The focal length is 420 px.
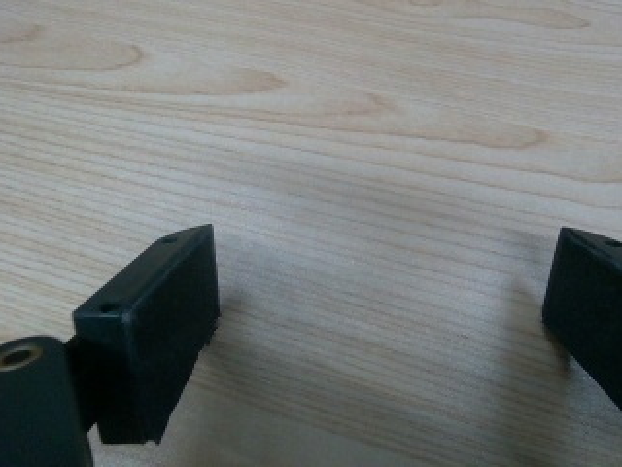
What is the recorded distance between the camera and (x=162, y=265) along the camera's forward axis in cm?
7.3

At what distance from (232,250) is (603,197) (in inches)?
4.01

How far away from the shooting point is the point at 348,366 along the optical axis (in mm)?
95

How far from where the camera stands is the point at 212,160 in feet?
0.411

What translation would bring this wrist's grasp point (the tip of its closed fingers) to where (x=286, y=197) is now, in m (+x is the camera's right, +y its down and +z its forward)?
(-0.023, -0.016, 0.006)

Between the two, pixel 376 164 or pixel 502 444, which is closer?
pixel 502 444

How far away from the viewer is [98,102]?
0.457ft

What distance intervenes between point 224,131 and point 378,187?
0.165ft

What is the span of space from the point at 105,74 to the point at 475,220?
0.418 feet

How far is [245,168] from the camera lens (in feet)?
0.404

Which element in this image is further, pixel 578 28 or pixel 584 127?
pixel 578 28

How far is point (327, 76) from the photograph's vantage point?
138 mm

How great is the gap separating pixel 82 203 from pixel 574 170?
13.9 centimetres

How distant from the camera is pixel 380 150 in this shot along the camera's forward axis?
0.123 meters

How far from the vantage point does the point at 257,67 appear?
143mm

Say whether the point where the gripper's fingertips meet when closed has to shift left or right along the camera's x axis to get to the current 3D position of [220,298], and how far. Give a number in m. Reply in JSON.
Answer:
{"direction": "left", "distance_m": 0.039}

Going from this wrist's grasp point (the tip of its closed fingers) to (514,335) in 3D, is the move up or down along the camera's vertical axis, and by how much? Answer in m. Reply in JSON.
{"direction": "down", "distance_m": 0.017}

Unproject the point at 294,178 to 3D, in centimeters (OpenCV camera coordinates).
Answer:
(-0.4, -1.6, 12.0)

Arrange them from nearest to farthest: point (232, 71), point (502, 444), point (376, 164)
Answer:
point (502, 444)
point (376, 164)
point (232, 71)

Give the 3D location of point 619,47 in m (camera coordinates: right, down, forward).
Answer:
(0.106, -0.064, 0.137)

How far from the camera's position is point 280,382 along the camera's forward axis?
95 millimetres

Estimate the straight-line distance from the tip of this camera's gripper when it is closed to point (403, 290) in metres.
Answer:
0.013

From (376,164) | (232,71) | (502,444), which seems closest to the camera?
(502,444)

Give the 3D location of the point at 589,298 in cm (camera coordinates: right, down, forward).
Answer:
(5.1, 1.2, 7.3)

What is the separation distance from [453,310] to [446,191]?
0.034m

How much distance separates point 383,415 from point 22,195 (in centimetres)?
11.4

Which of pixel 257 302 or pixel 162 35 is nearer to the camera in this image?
pixel 257 302
